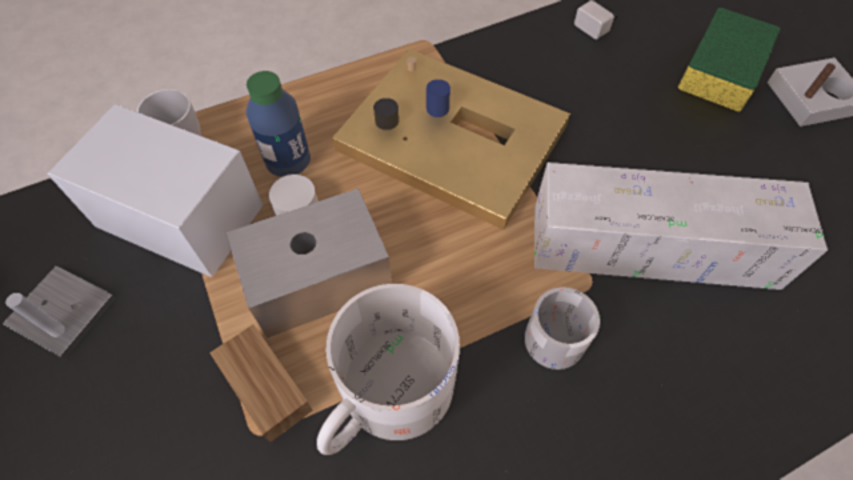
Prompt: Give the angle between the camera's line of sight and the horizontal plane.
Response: 59°

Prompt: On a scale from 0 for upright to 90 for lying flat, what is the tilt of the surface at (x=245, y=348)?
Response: 90°

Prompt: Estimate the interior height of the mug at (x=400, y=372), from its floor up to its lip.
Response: 87 mm

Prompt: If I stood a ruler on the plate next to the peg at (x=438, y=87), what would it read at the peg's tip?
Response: 31 mm

